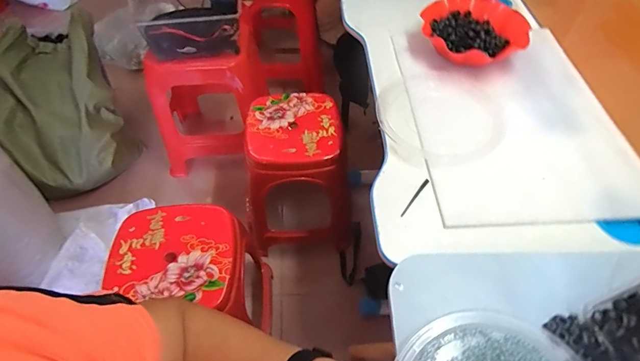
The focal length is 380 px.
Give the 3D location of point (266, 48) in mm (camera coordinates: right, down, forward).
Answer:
(-287, -704, 2028)

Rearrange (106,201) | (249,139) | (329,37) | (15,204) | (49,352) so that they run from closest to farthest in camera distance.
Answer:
(49,352) < (249,139) < (15,204) < (106,201) < (329,37)

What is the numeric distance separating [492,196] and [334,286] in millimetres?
714

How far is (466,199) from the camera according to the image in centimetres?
62.5

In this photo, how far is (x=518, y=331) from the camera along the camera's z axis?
434 mm

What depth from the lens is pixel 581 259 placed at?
19.39 inches

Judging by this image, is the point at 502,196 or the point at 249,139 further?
the point at 249,139

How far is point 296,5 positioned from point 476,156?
1.10 m

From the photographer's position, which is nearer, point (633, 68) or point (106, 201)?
point (633, 68)

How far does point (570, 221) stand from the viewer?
60.6 cm

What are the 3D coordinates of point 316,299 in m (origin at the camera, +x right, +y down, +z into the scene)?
(-0.012, 0.377, 1.207)

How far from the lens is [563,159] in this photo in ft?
2.29

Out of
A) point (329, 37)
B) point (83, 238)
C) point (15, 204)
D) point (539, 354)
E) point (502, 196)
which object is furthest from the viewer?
point (329, 37)

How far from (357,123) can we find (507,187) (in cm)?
95.4

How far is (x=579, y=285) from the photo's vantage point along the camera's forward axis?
473mm

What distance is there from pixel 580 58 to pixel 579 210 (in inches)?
16.04

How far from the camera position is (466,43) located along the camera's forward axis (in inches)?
31.79

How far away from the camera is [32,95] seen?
140.8cm

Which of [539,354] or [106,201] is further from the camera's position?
[106,201]

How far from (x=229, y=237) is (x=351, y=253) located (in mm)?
526

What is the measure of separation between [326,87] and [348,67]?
0.679ft

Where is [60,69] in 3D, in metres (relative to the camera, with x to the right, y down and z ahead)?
(-1.021, -0.437, 1.495)

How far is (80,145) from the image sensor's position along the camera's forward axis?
1.31 m
